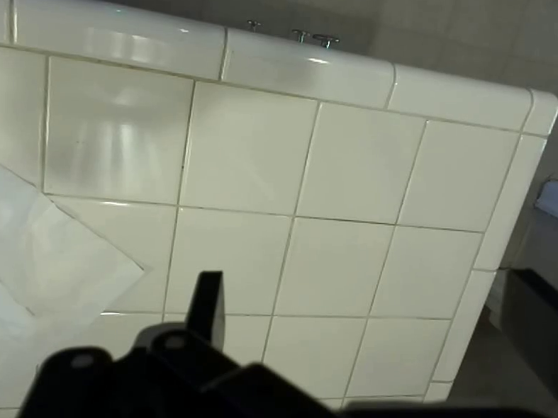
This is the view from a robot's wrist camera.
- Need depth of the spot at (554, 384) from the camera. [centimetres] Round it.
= 13
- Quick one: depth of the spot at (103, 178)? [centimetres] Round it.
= 44
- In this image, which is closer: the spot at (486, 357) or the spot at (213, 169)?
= spot at (213, 169)
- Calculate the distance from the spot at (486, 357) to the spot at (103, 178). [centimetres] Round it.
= 201
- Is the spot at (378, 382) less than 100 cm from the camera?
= yes
